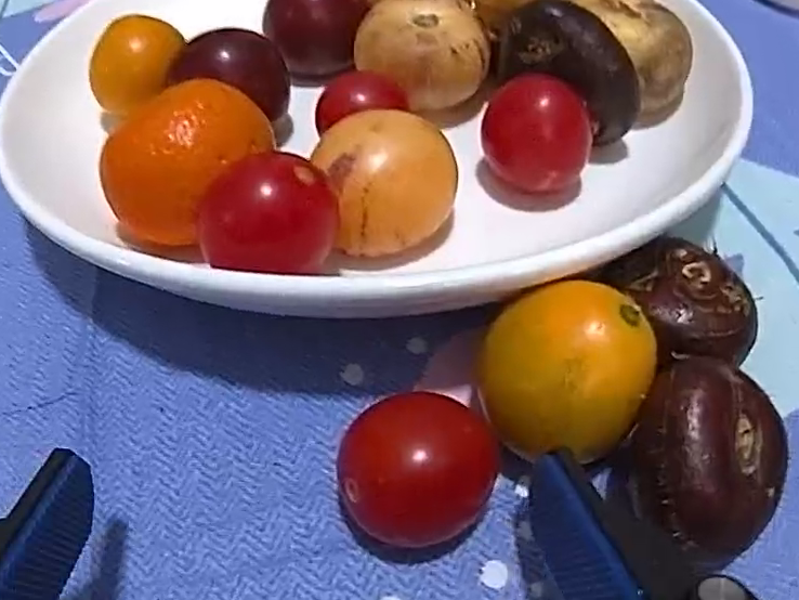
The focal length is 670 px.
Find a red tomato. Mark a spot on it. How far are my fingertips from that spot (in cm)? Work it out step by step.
Where the fingertips would meet: at (308, 461), depth ~ 13.1 cm
Red tomato: at (418, 468), depth ~ 11.4 cm
Forward = object depth - fingertip depth = 11.4 - 13.1 = -1.7 cm
Right of the fingertips ~ 1.9 cm
Down from the fingertips ~ -0.3 cm
Distance = sqrt(forward**2 + right**2 + down**2) = sqrt((-1.7)**2 + 1.9**2 + (-0.3)**2) = 2.6 cm
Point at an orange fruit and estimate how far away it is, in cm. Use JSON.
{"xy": [566, 367], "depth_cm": 11.6}
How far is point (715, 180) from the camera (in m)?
0.14
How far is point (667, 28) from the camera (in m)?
0.18
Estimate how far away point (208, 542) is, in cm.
13.3
